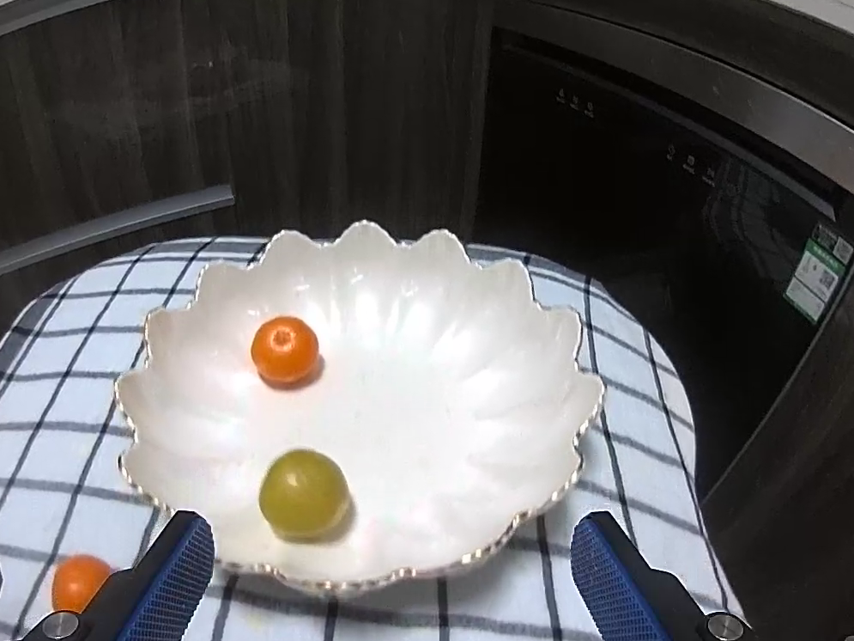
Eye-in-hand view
in this photo, which way does the green round fruit seen at <305, 498> have to slide to end up at the white scalloped bowl seen at <453, 405>: right or left?
A: left B: right
Answer:
B
Is the green round fruit seen at <305, 498> less broad than 110 millimeters?
A: No B: Yes
Answer:
B
